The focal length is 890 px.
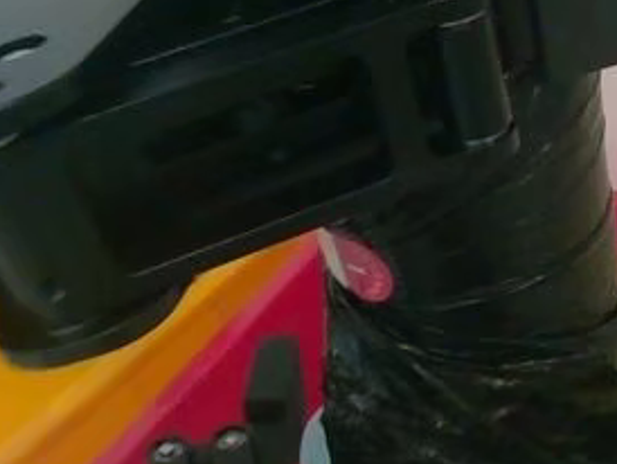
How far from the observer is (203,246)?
8.5 cm

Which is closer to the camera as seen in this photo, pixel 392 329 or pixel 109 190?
pixel 109 190

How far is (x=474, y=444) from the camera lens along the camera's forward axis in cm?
12.4

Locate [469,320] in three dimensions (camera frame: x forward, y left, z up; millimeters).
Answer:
(115, -21, -12)

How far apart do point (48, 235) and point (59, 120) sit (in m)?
0.010

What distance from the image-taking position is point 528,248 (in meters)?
0.109

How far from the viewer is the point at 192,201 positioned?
0.084m

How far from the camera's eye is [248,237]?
86 millimetres

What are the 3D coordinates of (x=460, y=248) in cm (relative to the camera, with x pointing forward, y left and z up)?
(10.9, -1.9, -0.2)

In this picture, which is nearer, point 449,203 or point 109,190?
point 109,190

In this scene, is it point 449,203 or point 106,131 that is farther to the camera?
point 449,203

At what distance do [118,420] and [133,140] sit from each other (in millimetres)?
265

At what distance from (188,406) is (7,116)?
24.2cm

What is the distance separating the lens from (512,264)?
110 mm

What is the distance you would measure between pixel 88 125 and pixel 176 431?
239 millimetres

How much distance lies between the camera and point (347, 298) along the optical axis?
0.124m

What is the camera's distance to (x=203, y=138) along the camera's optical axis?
0.083 metres

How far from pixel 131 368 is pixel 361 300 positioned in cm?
22.2

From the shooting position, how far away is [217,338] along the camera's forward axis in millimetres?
329

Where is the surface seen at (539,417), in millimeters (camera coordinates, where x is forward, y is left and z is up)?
(121, -32, -26)
